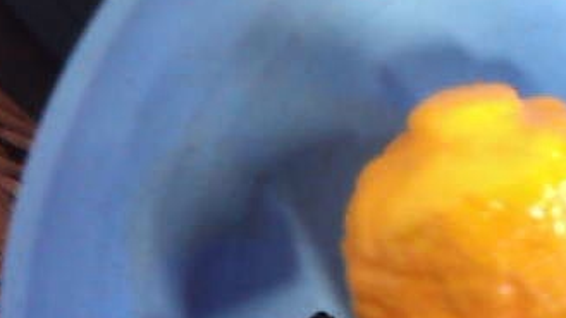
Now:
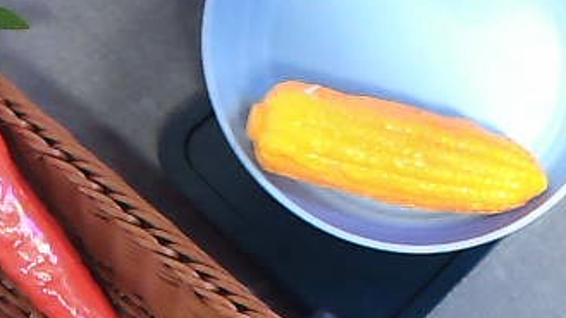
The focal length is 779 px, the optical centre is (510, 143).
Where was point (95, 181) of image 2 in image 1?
out of view
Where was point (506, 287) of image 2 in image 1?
hidden
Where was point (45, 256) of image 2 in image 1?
out of view
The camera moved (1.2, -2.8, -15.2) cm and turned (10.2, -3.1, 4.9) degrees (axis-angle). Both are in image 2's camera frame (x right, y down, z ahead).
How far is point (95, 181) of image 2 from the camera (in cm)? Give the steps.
In image 1: out of view, so can't triangulate
Estimated depth: about 34.0 cm
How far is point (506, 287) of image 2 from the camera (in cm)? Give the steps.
In image 1: hidden, so can't triangulate
Estimated depth: about 41.2 cm
